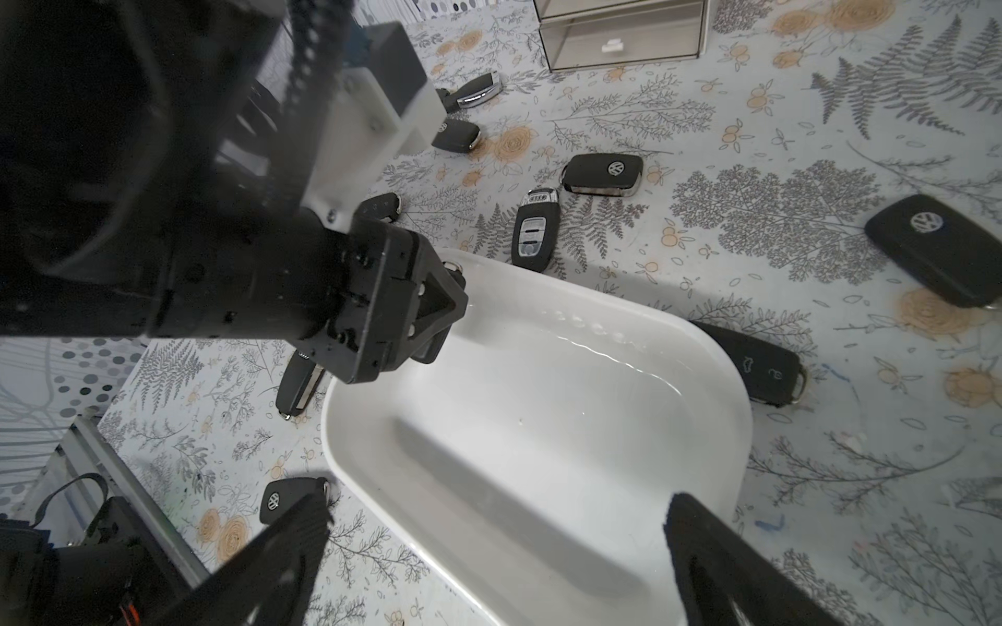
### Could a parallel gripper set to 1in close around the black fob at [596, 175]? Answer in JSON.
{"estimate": false}

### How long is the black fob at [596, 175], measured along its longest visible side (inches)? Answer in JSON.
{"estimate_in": 2.6}

